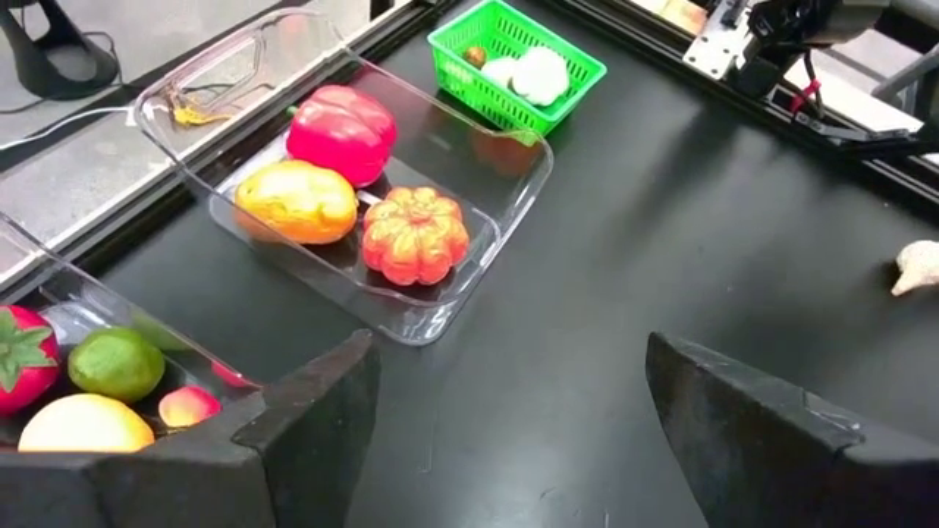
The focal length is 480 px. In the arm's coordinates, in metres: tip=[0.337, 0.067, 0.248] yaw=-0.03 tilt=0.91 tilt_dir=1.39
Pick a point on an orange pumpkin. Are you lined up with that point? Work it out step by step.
Orange pumpkin: at (415, 233)
Going straight down, the gripper lands at: (421, 486)
Offset right in the picture: about -0.020 m
Offset up in the picture: about 0.162 m
Picture right, in the arm's axes = (cos(yaw), sin(yaw)) = (cos(-0.03), sin(-0.03)) = (1.000, -0.030)
Picture up, in the arm's axes = (-sin(yaw), cos(yaw)) = (0.030, 1.000)
Move = offset right * picture right + offset up * picture up = -0.020 * (1.000, -0.030) + 0.162 * (0.030, 1.000) = (-0.015, 0.163) m
Target = tip + move = (0.337, 0.067) + (-0.015, 0.163) = (0.322, 0.230) m
Distance to move = sqrt((-0.015)^2 + 0.163^2) = 0.164 m
Lined up (within 0.02 m)? 0.164 >= 0.02, so no
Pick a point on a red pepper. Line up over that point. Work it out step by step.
Red pepper: at (341, 132)
Going straight down, the gripper lands at: (421, 486)
Offset right in the picture: about -0.084 m
Offset up in the picture: about 0.243 m
Picture right, in the arm's axes = (cos(yaw), sin(yaw)) = (cos(-0.03), sin(-0.03)) = (1.000, -0.030)
Picture up, in the arm's axes = (-sin(yaw), cos(yaw)) = (0.030, 1.000)
Move = offset right * picture right + offset up * picture up = -0.084 * (1.000, -0.030) + 0.243 * (0.030, 1.000) = (-0.077, 0.246) m
Target = tip + move = (0.337, 0.067) + (-0.077, 0.246) = (0.260, 0.313) m
Distance to move = sqrt((-0.077)^2 + 0.246^2) = 0.258 m
Lined up already (within 0.02 m)? 0.258 >= 0.02, so no
